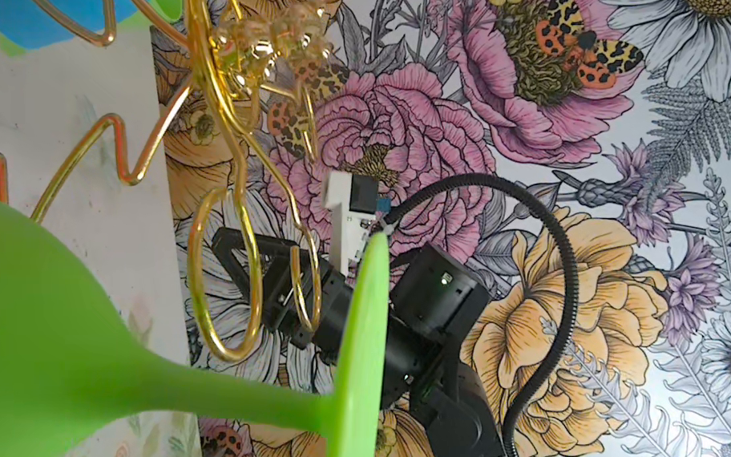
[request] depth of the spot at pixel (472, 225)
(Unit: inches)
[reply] Looks like 32.9 in.
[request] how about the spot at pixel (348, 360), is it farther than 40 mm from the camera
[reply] yep
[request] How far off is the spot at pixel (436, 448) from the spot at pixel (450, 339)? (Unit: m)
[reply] They're about 0.087 m apart.
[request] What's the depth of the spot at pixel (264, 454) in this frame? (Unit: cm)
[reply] Maybe 85.9 cm.
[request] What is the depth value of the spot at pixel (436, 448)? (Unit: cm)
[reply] It's about 47.1 cm away.
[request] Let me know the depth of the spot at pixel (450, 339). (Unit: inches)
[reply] The spot at pixel (450, 339) sits about 18.5 in away.
